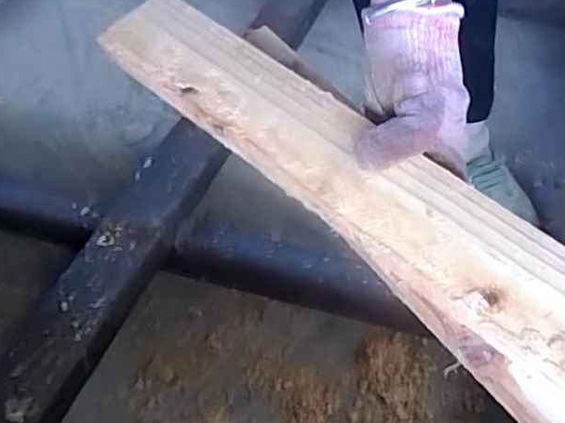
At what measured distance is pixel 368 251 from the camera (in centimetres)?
38.0

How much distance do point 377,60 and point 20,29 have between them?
0.802m

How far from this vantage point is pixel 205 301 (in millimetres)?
694

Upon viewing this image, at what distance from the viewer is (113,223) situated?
2.116ft

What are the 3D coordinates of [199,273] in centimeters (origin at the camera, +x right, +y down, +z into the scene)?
(-8.1, 6.6, 65.2)

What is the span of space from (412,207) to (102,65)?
0.719 meters

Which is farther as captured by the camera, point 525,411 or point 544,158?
point 544,158

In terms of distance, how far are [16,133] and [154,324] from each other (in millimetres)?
386

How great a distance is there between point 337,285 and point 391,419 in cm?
14.1

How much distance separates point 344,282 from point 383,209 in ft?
0.800

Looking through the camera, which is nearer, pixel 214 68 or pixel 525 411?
pixel 525 411

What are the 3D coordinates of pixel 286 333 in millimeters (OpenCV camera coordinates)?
(7, 132, 658)

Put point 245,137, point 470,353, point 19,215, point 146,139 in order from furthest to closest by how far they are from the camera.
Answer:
point 146,139 > point 19,215 > point 245,137 > point 470,353

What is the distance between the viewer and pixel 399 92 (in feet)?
1.310

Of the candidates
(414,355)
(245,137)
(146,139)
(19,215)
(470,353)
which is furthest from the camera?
(146,139)

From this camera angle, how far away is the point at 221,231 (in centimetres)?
64.9

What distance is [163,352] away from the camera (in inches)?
25.75

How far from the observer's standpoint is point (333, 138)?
41.9 centimetres

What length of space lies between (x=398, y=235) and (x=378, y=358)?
28.5cm

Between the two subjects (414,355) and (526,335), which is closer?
(526,335)

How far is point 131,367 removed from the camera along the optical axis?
25.54 inches

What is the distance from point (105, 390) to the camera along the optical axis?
63.7cm

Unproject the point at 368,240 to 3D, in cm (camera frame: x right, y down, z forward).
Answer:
(5.4, 1.8, 37.1)
